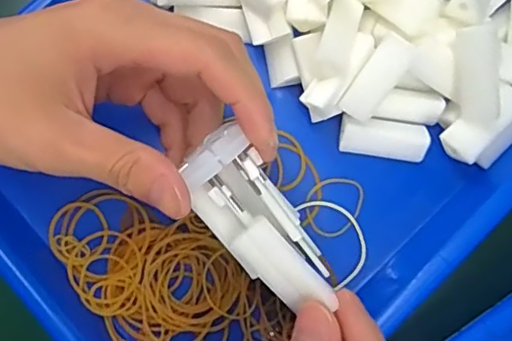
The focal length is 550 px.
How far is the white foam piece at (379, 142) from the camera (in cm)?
29.7
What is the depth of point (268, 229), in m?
0.21
